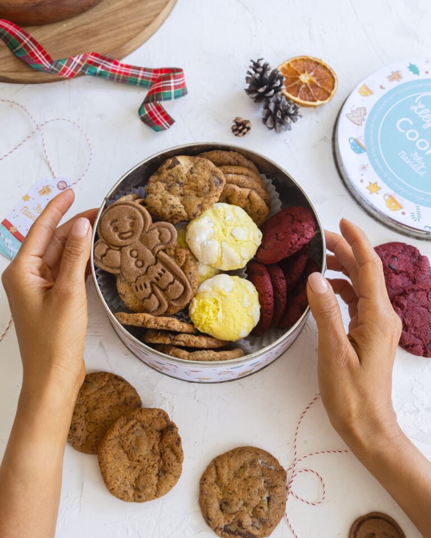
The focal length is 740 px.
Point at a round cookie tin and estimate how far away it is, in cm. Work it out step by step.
Pixel: (217, 366)
Edges: (202, 381), (222, 144)
Span in the image = √((222 − 202)² + (381 − 144)²) = 238 px
Physical span ≈ 20.0 cm
Depth = focal length × physical span ÷ span in the image = 740 × 20.0 ÷ 238 = 62.2 cm
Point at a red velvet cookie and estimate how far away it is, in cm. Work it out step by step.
Pixel: (264, 295)
Edges: (256, 261), (264, 332)
Span in the image = √((264 − 256)² + (332 − 261)²) = 71 px
Physical span ≈ 5.8 cm
Depth = focal length × physical span ÷ span in the image = 740 × 5.8 ÷ 71 = 60.5 cm
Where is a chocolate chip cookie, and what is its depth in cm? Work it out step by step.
Pixel: (141, 455)
Edges: (125, 500), (156, 408)
Span in the image = √((156 − 125)² + (500 − 408)²) = 97 px
Physical span ≈ 8.0 cm
Depth = focal length × physical span ÷ span in the image = 740 × 8.0 ÷ 97 = 61.0 cm
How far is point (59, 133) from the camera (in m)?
0.719
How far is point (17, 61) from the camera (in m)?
0.724
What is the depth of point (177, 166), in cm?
62.1
